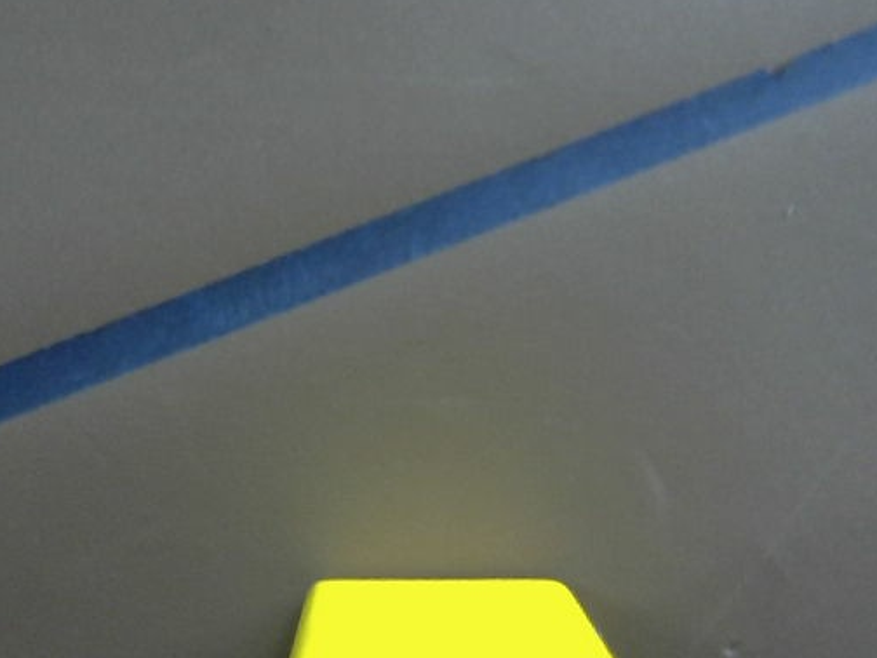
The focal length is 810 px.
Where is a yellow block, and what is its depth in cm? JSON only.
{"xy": [381, 644], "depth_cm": 13.2}
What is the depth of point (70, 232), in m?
0.160
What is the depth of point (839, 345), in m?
0.166
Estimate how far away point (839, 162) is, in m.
0.166
